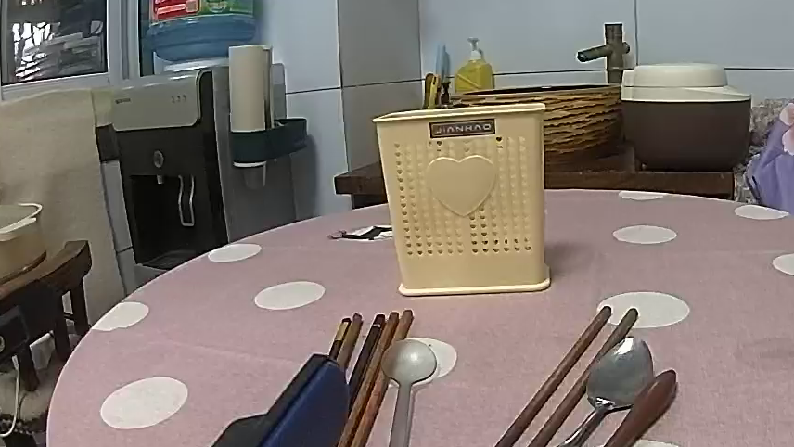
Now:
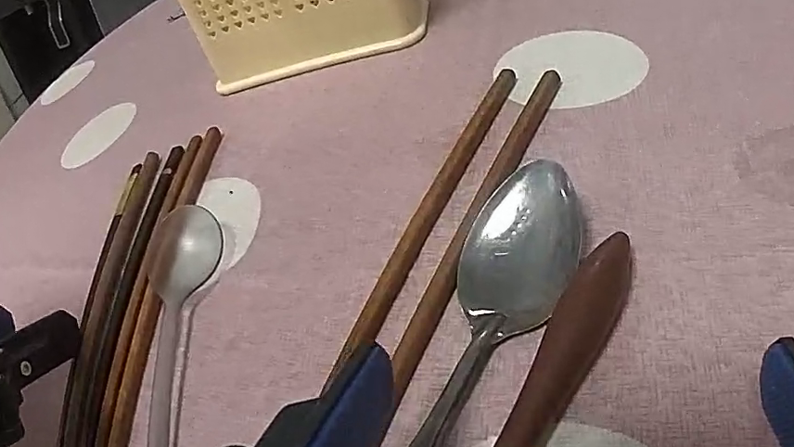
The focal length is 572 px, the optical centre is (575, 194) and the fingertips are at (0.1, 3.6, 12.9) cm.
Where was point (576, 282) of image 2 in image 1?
[649, 385]
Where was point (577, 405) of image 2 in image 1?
[647, 434]
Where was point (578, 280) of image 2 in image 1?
[650, 384]
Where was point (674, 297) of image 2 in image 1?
[697, 400]
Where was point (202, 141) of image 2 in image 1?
[400, 316]
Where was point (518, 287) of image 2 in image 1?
[619, 388]
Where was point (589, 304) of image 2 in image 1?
[654, 397]
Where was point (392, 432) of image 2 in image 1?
[553, 441]
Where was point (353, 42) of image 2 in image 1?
[504, 281]
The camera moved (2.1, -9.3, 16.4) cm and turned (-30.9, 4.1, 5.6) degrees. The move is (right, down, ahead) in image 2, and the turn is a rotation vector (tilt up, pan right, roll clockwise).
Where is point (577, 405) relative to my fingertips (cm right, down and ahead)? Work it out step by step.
In image 1: (647, 434)
Lens distortion: large, but it has little effect on this depth
With the camera's turn undone = (647, 434) rotated by (30.9, -4.1, -5.6) degrees = (608, 107)
Shift in y = 107 - 405 = -298 px
Pixels from centre = 107 - 194 = -87 px
Depth = (focal length * move down - pixels from centre * move ahead) / shift = (572 * (-9.3) - (-87) * 16.4) / (-298) = (-5319.6 - (-1426.8)) / (-298) = -3892.8 / (-298) = 13.1 cm
Right of the camera: about 0.0 cm
Down from the camera: about 5.1 cm
Offset = (right, down, depth) - fingertips = (0.0, 5.1, 13.1) - (0.1, 3.6, 12.9) = (-0.1, 1.5, 0.2) cm
Between the fingers? maybe
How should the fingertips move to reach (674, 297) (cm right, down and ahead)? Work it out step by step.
In image 1: (697, 400)
Lens distortion: too large to triangulate
Depth by eye: about 16.2 cm
Right of the camera = (x - centre x) * depth / focal length = (674 - 575) * 16.2 / 572 = 2.8 cm
Down from the camera = (y - centre y) * depth / focal length = (297 - 194) * 16.2 / 572 = 2.9 cm
Offset = (right, down, depth) - fingertips = (2.8, 2.9, 16.2) - (0.1, 3.6, 12.9) = (2.7, -0.7, 3.3) cm
Between the fingers? no
